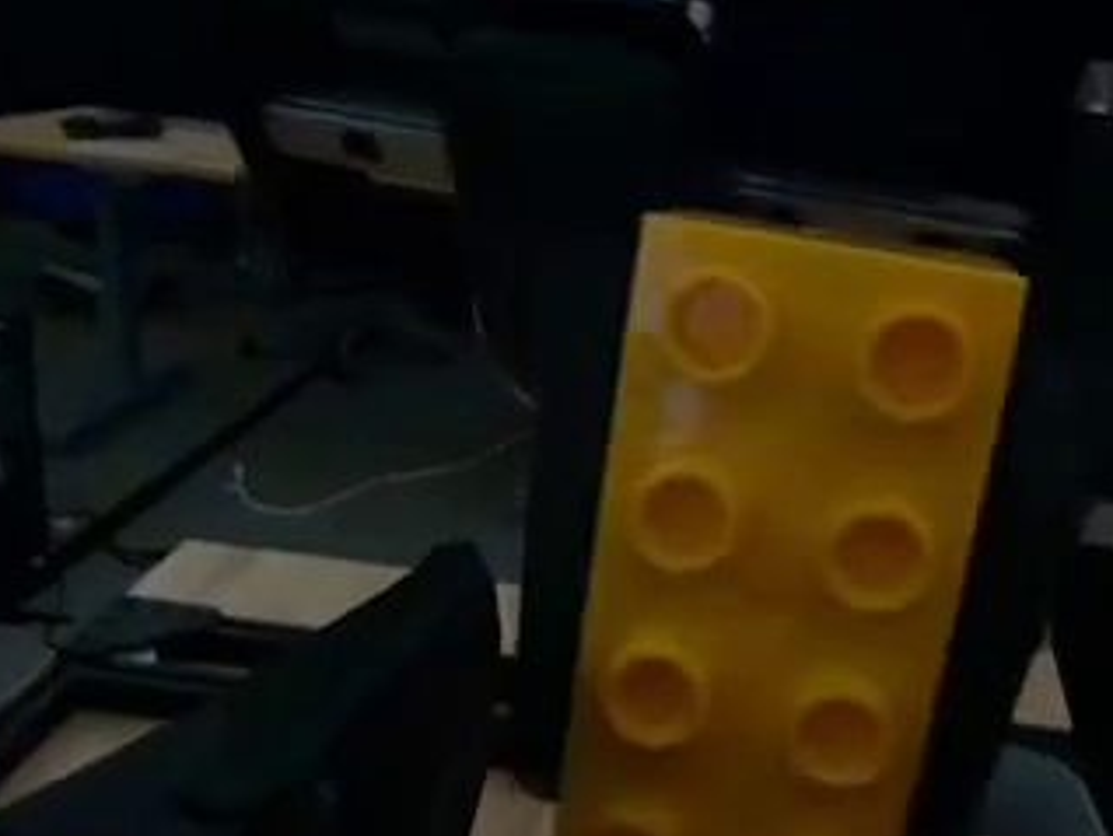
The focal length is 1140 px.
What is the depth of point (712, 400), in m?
0.093
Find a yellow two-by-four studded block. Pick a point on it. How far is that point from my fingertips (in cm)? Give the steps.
Where the fingertips would meet: pixel (795, 610), depth ≈ 11.0 cm
Yellow two-by-four studded block: pixel (785, 561), depth ≈ 9.4 cm
Forward = object depth - fingertip depth = 9.4 - 11.0 = -1.6 cm
Right of the fingertips ≈ -0.2 cm
Down from the fingertips ≈ -0.7 cm
Total distance = sqrt(forward^2 + right^2 + down^2) = sqrt((-1.6)^2 + (-0.2)^2 + (-0.7)^2) = 1.8 cm
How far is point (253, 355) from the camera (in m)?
3.468
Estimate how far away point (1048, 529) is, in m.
0.106
